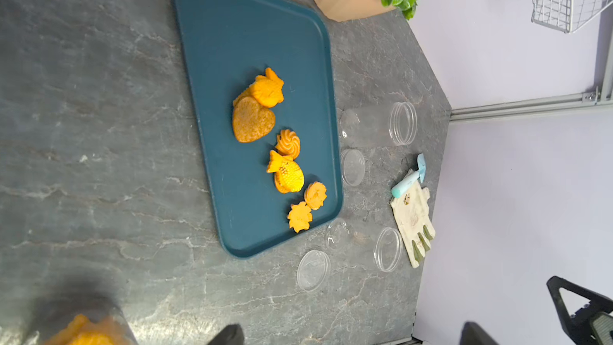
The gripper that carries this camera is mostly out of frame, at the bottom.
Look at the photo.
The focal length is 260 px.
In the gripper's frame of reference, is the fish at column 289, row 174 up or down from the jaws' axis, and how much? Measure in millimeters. down: 51 millimeters
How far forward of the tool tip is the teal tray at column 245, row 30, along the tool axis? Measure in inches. ~12.0 inches
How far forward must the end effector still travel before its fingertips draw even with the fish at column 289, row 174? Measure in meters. ~0.261 meters
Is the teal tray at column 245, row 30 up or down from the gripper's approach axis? up
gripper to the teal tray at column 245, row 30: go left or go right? left
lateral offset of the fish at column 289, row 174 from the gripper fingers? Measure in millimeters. left: 75 millimeters
